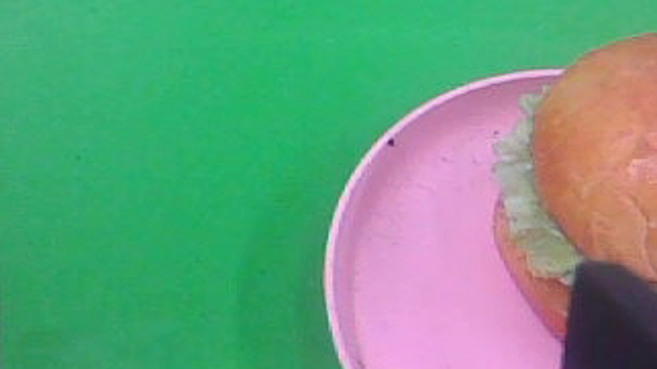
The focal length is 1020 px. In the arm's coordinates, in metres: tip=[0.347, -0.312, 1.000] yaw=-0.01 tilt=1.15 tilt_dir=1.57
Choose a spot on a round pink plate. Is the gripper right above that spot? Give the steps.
Round pink plate: at (425, 310)
Where the gripper would land: below the image
Gap right in the image ≈ 0.055 m
Gap up in the image ≈ 0.142 m
Image right, in the arm's axes = (cos(yaw), sin(yaw)) = (cos(-0.01), sin(-0.01)) = (1.000, -0.010)
Image up, in the arm's axes = (-sin(yaw), cos(yaw)) = (0.010, 1.000)
Move = gap right × image right + gap up × image up = 0.055 × (1.000, -0.010) + 0.142 × (0.010, 1.000) = (0.056, 0.141) m
Goal = tip + move = (0.347, -0.312) + (0.056, 0.141) = (0.403, -0.171) m
Distance to move = √(0.056² + 0.141²) = 0.152 m
Lined up (within 0.02 m)? 0.152 ≥ 0.02, so no
